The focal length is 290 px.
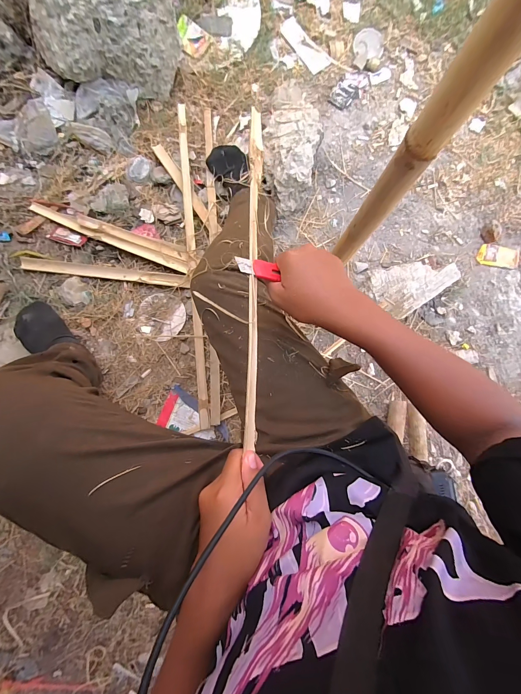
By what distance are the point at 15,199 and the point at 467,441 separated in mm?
1058

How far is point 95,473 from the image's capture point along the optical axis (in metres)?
0.27

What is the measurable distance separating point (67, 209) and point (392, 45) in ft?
3.55

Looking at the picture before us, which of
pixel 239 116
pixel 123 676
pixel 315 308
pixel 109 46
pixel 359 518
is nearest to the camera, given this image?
pixel 359 518

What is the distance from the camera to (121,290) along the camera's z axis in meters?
0.74

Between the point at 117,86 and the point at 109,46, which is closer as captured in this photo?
the point at 109,46

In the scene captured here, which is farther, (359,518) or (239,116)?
(239,116)

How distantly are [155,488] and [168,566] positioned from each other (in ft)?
0.26

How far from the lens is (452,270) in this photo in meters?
0.75

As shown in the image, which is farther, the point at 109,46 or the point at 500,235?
the point at 500,235

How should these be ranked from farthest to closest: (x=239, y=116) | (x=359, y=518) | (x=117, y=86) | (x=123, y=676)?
(x=239, y=116) > (x=117, y=86) > (x=123, y=676) > (x=359, y=518)

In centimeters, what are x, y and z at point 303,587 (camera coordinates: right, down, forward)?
(3.4, 18.8, 22.6)

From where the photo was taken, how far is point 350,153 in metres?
0.86

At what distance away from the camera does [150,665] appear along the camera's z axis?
0.18m

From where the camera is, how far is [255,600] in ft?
0.81

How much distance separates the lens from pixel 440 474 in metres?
0.42

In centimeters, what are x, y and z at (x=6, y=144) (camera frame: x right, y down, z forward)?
(-65.5, -52.2, 74.2)

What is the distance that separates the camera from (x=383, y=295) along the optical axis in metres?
0.73

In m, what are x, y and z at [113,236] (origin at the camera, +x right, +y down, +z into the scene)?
(-0.374, -0.281, 0.733)

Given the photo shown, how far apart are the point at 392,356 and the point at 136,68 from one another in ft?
3.08

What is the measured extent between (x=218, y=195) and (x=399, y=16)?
0.81 m

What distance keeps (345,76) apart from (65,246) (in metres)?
0.96

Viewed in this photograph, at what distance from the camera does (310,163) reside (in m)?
0.72
